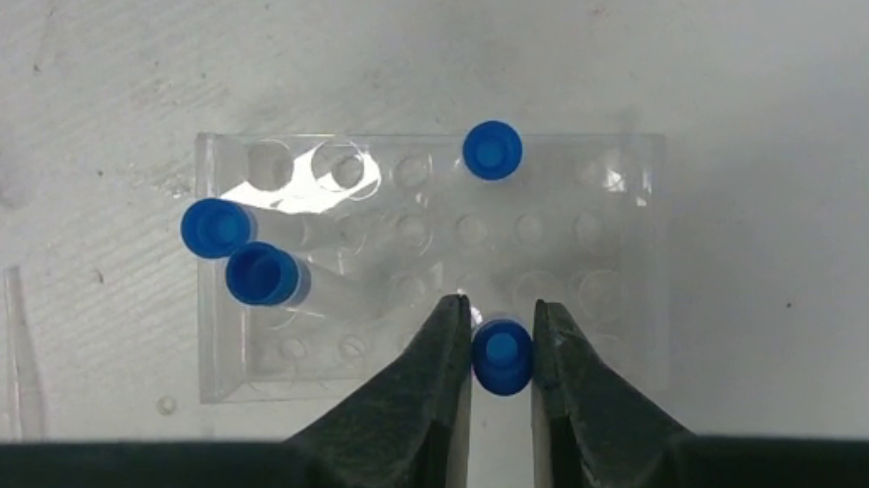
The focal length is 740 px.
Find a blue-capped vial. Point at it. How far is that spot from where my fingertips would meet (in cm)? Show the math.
Where the fingertips would meet: at (501, 315), depth: about 14.9 cm
Blue-capped vial: at (500, 356), depth: about 13.0 cm
Ahead = object depth - fingertip depth = 13.0 - 14.9 = -1.9 cm
Right of the fingertips: about 0.0 cm
Down from the fingertips: about 0.5 cm
Distance = sqrt(ahead^2 + right^2 + down^2) = sqrt((-1.9)^2 + 0.0^2 + 0.5^2) = 2.0 cm
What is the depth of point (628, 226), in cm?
24.8
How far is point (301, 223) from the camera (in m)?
0.230
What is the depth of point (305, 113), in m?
0.238
